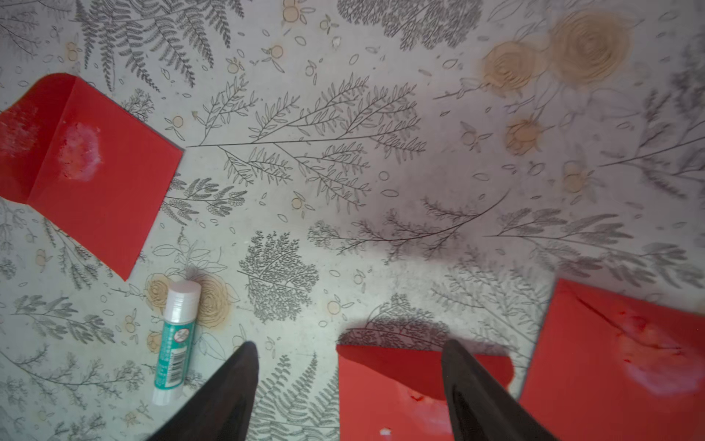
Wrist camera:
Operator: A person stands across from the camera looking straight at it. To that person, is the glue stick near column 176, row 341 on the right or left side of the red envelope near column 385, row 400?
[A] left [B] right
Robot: B
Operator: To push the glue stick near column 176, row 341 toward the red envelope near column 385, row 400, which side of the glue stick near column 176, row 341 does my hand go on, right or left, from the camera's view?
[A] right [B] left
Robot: B
